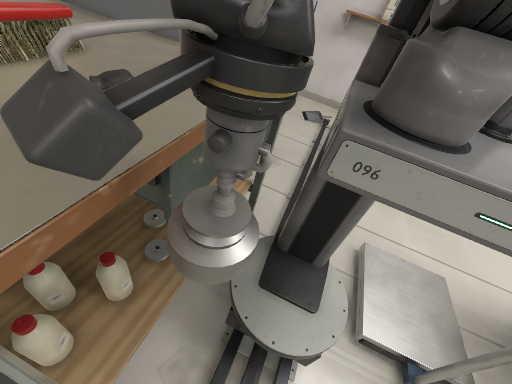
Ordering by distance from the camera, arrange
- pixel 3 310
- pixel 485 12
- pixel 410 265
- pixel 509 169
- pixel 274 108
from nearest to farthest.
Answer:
1. pixel 274 108
2. pixel 485 12
3. pixel 509 169
4. pixel 3 310
5. pixel 410 265

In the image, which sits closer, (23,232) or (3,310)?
(23,232)

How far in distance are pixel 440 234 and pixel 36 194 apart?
2.09 metres

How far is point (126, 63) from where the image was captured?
411 millimetres

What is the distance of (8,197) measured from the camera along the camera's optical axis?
17.2 cm

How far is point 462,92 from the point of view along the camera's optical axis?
26.2 centimetres

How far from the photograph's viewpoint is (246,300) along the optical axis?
760mm

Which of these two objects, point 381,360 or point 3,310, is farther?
point 381,360

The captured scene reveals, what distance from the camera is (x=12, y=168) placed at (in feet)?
0.63

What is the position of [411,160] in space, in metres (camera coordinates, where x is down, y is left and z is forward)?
(-0.037, -0.185, 0.274)

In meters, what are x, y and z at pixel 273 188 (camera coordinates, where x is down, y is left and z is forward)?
(-0.024, -0.122, 1.603)

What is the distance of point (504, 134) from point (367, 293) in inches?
34.98

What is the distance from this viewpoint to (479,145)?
13.69 inches

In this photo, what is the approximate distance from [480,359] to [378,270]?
0.52 meters

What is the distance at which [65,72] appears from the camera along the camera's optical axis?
0.205 ft

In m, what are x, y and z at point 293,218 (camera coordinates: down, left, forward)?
(0.093, -0.131, 0.805)

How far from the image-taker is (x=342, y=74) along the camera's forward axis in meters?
2.86

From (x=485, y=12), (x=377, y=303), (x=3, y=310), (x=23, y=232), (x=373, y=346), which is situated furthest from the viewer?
(x=377, y=303)

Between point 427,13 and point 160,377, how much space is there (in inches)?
46.08

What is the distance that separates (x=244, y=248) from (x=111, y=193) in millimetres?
131

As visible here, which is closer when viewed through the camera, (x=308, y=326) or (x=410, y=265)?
(x=308, y=326)

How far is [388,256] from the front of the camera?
4.152ft

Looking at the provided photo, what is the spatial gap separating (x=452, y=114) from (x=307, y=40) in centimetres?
28.1
